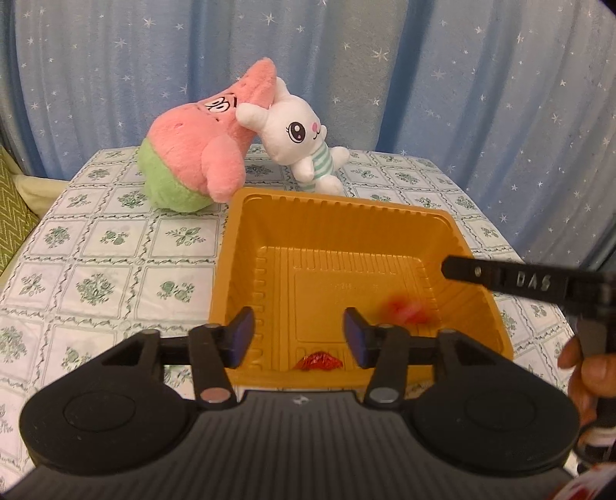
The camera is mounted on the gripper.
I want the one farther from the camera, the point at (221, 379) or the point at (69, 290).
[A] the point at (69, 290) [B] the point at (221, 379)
A

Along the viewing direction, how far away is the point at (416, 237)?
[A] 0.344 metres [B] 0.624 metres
A

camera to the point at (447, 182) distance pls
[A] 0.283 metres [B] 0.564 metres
B

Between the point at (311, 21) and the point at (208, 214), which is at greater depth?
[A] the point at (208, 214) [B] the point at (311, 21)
B

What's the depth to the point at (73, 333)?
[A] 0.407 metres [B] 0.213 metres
B

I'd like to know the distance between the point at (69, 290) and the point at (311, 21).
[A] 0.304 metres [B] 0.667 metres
B

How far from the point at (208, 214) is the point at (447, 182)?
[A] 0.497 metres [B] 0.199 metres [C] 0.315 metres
A

